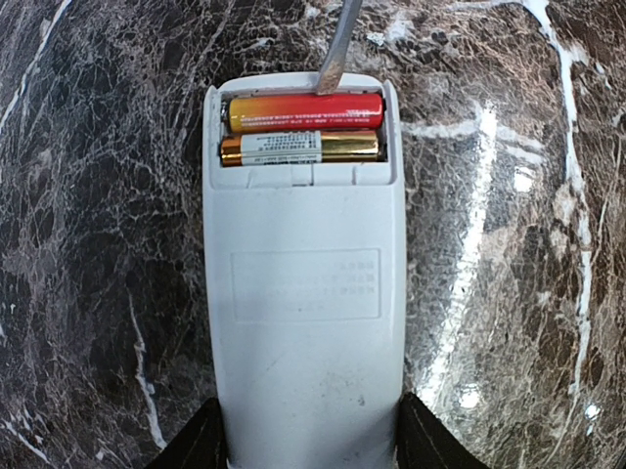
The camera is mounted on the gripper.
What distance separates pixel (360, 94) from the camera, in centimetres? ~8.9 centimetres
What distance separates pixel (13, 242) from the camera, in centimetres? ~11.4 centimetres
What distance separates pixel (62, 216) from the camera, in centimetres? ~11.1 centimetres
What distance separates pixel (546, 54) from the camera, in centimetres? ~9.2 centimetres
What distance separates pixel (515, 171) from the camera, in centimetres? ~9.5 centimetres
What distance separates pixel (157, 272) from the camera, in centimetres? ~10.7 centimetres
